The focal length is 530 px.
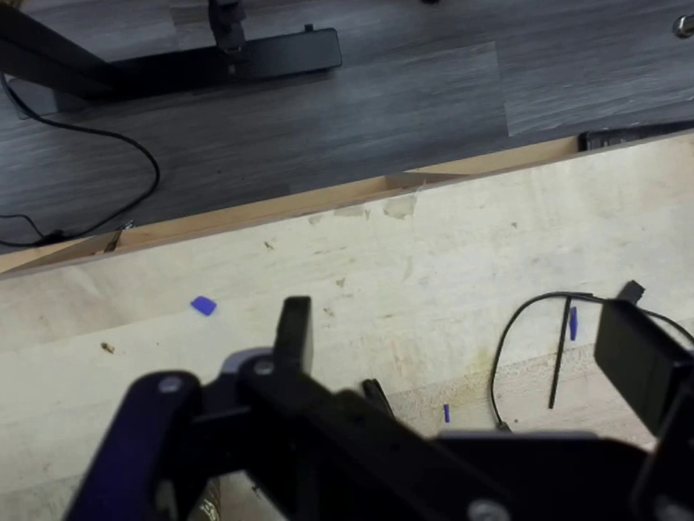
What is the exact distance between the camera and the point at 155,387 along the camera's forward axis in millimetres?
105

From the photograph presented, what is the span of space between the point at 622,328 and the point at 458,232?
8.71 inches

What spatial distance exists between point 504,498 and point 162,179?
1.239 meters

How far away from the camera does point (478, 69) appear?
126.4 cm

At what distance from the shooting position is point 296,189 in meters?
1.253

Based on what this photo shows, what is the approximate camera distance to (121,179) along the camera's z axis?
1.198 metres

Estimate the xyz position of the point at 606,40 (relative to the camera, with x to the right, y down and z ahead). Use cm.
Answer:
(64.1, -54.3, 129.8)

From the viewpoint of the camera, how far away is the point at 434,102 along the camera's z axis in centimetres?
126.2

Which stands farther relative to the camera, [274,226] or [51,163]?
[51,163]

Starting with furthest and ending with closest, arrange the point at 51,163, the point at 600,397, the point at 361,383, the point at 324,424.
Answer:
the point at 51,163
the point at 600,397
the point at 361,383
the point at 324,424

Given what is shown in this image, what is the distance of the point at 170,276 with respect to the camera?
342 millimetres

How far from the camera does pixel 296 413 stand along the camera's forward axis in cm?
9.3

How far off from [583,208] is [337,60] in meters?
0.913

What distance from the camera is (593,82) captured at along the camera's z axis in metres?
1.309

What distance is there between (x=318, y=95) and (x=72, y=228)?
62.9 cm

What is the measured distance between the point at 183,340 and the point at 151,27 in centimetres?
99.7

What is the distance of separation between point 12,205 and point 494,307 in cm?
117.2

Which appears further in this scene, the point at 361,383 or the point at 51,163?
the point at 51,163

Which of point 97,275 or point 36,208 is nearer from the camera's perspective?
point 97,275

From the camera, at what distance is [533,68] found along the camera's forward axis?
1282 mm

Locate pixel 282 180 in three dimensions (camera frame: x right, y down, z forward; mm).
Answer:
(-151, -187, 1245)

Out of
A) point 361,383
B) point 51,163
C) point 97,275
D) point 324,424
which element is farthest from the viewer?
point 51,163

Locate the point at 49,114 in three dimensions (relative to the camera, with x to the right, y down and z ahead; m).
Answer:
(-0.636, -0.312, 1.149)
